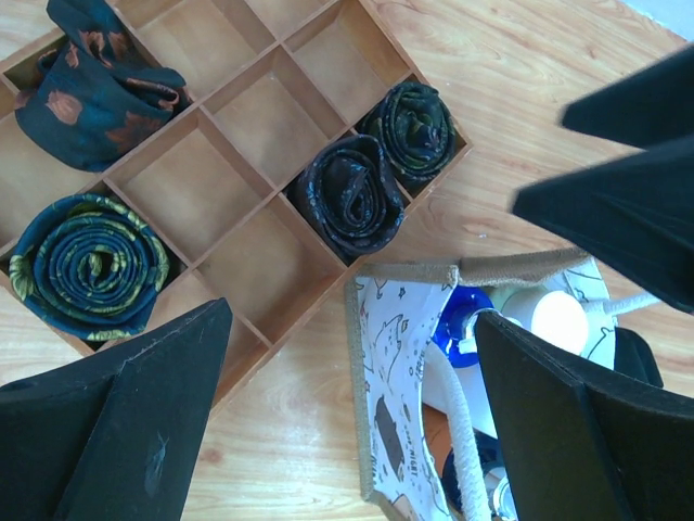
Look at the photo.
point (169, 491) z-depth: 10.6 centimetres.
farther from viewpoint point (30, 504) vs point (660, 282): Point (660, 282).
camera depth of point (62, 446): 6.6 centimetres.
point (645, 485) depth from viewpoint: 6.3 centimetres.
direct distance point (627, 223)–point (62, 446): 18.5 centimetres.
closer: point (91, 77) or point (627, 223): Point (627, 223).
